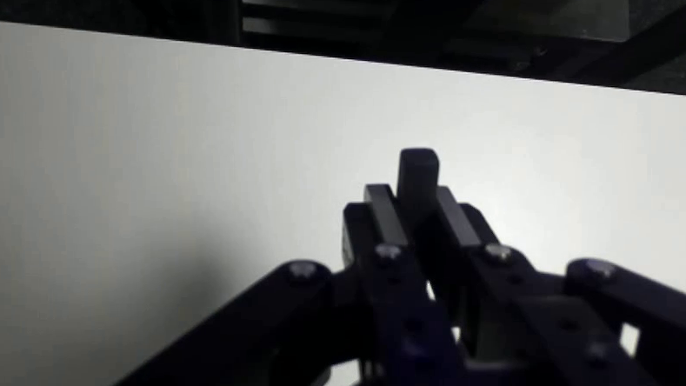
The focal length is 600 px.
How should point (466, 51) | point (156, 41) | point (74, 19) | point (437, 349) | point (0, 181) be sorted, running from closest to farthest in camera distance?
point (437, 349) → point (0, 181) → point (156, 41) → point (466, 51) → point (74, 19)

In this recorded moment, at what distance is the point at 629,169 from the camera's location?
0.327 meters

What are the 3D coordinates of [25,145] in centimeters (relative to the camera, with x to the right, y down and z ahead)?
(-15.5, -2.3, 27.9)

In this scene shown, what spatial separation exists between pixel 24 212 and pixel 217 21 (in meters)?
0.317

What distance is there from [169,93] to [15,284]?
0.117 m

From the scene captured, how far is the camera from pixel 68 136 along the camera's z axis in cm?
28.3

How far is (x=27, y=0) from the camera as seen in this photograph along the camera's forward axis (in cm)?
103.8

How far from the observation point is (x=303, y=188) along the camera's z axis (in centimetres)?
29.8

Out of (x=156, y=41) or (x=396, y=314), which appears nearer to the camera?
(x=396, y=314)

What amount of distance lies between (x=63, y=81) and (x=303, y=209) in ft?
0.448

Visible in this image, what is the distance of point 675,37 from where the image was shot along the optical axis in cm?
57.8

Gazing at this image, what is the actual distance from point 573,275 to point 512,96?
21.2 centimetres

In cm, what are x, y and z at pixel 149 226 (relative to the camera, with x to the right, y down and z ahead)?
(-9.4, 1.6, 28.3)

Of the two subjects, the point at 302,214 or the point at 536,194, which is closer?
the point at 302,214

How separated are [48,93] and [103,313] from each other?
11.2cm

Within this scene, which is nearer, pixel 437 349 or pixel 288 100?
pixel 437 349

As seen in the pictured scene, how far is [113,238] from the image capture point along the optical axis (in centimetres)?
28.0

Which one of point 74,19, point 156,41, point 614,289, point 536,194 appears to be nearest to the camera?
point 614,289

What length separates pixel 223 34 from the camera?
0.568 meters

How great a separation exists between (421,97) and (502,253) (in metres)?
0.197

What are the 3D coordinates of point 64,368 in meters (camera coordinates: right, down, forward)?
(-0.128, 0.080, 0.268)

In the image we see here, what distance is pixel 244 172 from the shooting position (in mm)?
294

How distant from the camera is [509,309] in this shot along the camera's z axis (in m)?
0.109
